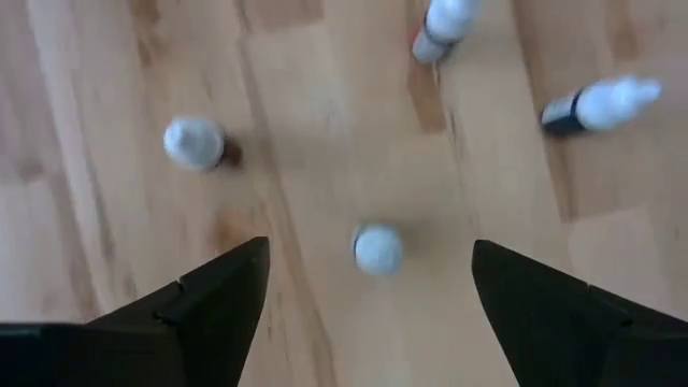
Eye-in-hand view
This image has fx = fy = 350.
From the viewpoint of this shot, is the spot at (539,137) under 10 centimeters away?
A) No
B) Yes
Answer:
A
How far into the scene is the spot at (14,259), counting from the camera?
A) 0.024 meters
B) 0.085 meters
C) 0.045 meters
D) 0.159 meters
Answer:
D
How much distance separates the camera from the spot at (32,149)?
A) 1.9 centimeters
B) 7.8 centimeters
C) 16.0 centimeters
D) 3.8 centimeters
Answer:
C
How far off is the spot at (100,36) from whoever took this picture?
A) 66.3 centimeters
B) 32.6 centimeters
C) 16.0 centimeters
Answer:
C
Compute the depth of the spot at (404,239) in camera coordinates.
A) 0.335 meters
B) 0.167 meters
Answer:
B
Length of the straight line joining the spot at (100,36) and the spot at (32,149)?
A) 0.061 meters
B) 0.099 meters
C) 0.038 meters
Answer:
A
